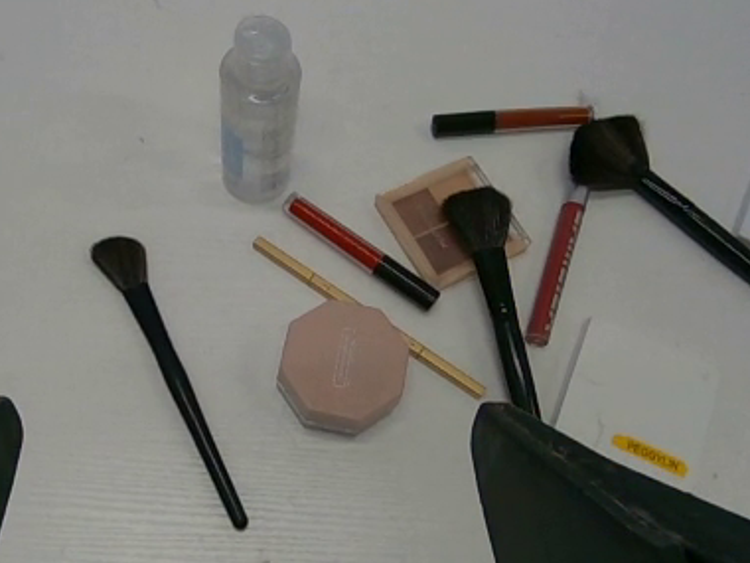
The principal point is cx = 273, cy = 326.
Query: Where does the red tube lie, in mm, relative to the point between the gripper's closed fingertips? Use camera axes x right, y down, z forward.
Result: (170, -67, 291)
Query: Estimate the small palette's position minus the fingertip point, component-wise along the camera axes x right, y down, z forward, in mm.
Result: (95, -84, 298)
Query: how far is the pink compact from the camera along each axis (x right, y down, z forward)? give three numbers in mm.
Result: (35, 21, 384)
